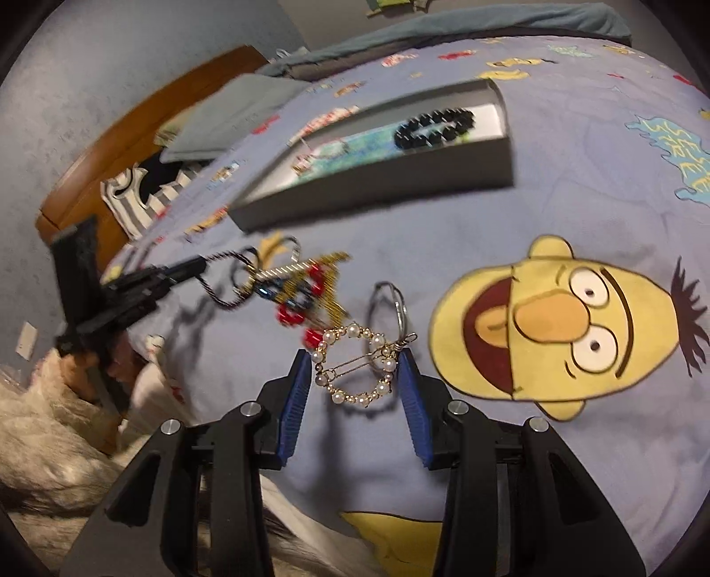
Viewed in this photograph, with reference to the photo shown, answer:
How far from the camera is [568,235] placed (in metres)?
0.104

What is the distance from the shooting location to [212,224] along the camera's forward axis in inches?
15.60

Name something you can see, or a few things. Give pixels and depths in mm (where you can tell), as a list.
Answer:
- fluffy white rug (44, 435)
- silver ring hoop (390, 306)
- wooden headboard (133, 133)
- round pearl brooch (355, 369): 136 mm

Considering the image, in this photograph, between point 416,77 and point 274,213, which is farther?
point 416,77

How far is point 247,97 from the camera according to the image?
930 mm

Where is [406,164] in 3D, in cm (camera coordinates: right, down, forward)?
(3.5, -8.1, 16.0)

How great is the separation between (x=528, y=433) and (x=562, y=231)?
0.103 meters

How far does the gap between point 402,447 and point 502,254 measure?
106 millimetres

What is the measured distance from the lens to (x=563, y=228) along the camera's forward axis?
10.7 cm

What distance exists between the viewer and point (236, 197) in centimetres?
30.1

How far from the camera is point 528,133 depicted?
0.168 metres

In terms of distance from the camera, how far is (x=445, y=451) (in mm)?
61

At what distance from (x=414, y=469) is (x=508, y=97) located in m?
0.376

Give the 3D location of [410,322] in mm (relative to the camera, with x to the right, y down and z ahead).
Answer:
(30, 16, 138)

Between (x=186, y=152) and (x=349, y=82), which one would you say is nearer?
(x=349, y=82)

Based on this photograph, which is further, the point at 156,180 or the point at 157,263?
the point at 156,180

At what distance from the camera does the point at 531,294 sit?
0.107 meters

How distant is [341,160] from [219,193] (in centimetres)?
36.0
